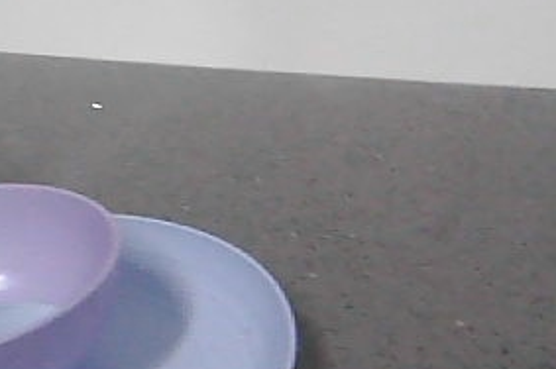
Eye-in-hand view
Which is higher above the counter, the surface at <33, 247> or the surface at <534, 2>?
The surface at <534, 2>.
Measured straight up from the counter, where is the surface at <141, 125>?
0.000 m.
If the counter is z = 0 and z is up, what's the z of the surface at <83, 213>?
0.058 m.
